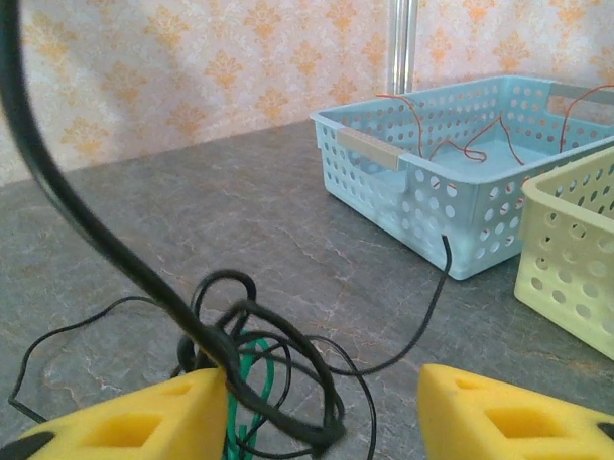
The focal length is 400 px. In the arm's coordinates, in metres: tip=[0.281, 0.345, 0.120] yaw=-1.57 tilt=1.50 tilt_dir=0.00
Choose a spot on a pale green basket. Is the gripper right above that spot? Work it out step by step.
Pale green basket: at (579, 265)
Where the gripper would land: below the image
Gap right in the image ≈ 0.137 m
Gap up in the image ≈ 0.110 m
Image right, in the arm's axes = (cos(yaw), sin(yaw)) = (cos(-1.57), sin(-1.57)) = (0.001, -1.000)
Image up, in the arm's axes = (-sin(yaw), cos(yaw)) = (1.000, 0.001)
Move = gap right × image right + gap up × image up = 0.137 × (0.001, -1.000) + 0.110 × (1.000, 0.001) = (0.110, -0.137) m
New position = tip + move = (0.281, 0.345) + (0.110, -0.137) = (0.391, 0.208) m
Distance to move = √(0.110² + (-0.137)²) = 0.176 m
Lined up (within 0.02 m)? 0.176 ≥ 0.02, so no
